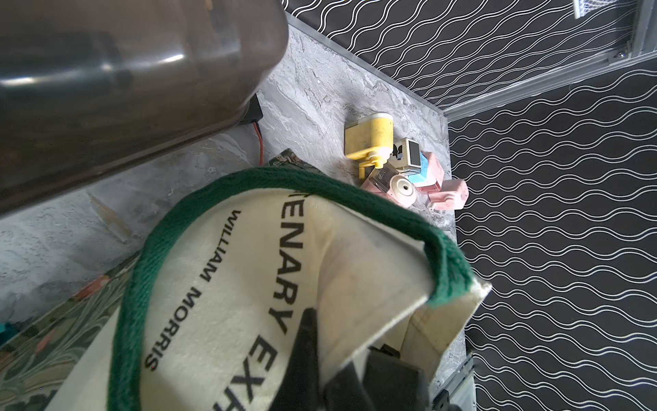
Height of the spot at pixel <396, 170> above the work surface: 0.07 meters
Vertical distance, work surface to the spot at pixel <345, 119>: 0.00 meters
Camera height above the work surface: 0.29 meters
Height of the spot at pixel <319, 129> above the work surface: 0.00 meters
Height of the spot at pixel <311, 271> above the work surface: 0.20 meters
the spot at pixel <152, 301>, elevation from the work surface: 0.13 meters
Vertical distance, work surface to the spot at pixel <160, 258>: 0.12 meters
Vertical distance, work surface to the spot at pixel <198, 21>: 0.21 meters
